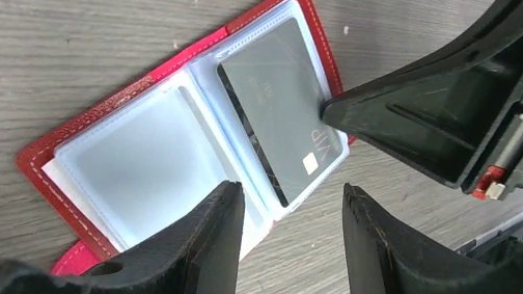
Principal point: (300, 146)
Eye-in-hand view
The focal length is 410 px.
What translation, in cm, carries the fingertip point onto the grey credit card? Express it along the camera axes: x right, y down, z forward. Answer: -1.2, -5.3, 5.4
